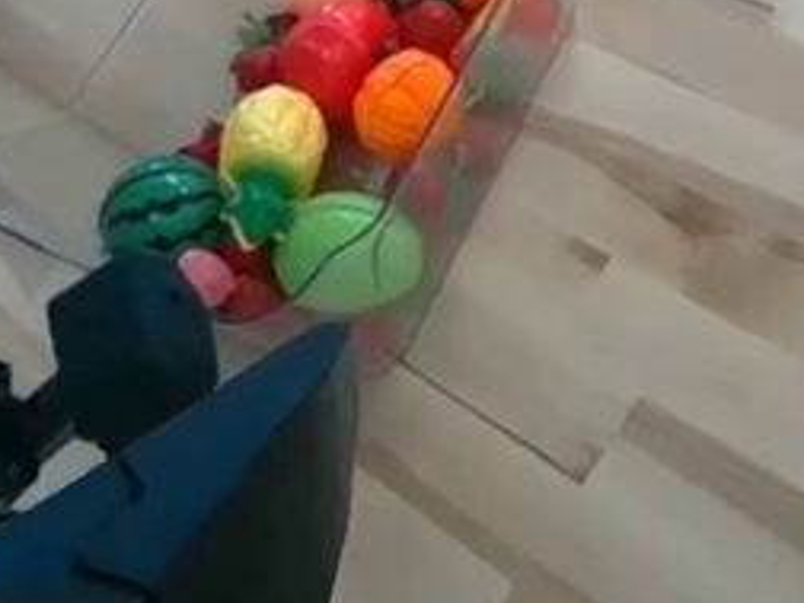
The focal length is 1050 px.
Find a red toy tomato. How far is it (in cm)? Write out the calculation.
Location: (327, 65)
Edge pixels: (291, 35), (357, 91)
Apparent size = sqrt((357 - 291)**2 + (91 - 35)**2) = 87 px
Real size ~ 4.0 cm
Distance from the camera = focal length * real size / apparent size = 1050 * 4.0 / 87 = 48.3 cm
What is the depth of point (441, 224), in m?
0.452
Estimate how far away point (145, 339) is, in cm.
31.7
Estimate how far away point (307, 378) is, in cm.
9.0
